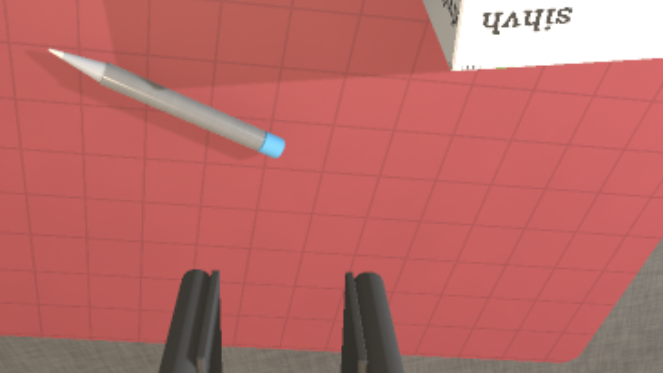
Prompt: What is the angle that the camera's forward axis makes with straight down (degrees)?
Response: 43

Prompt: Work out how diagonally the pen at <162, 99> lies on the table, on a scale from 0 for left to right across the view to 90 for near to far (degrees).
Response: 34

